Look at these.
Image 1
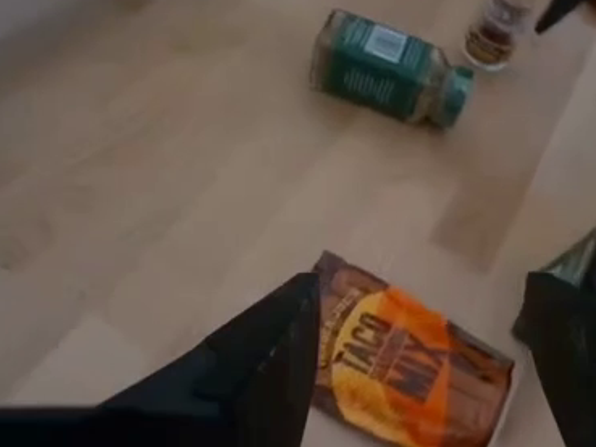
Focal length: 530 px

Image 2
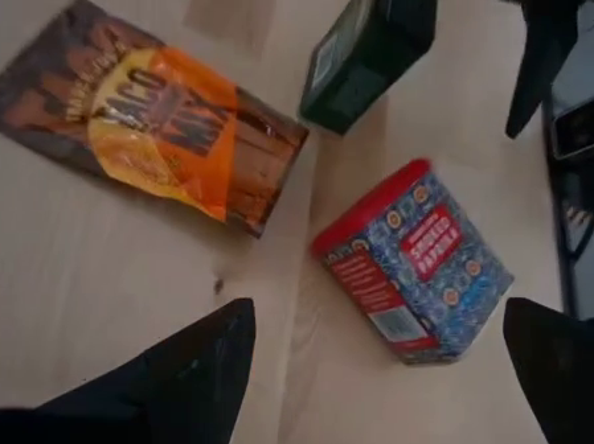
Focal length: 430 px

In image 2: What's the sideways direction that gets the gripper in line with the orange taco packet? left
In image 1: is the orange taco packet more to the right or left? right
